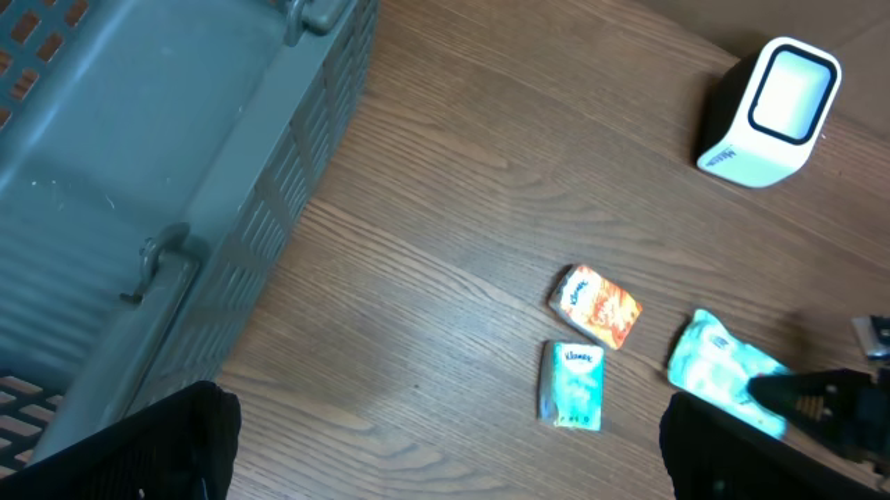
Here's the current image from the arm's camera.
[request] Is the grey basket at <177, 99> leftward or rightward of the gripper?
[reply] I'd say left.
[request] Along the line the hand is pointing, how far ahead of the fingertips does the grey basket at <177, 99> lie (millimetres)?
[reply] 341 mm ahead.
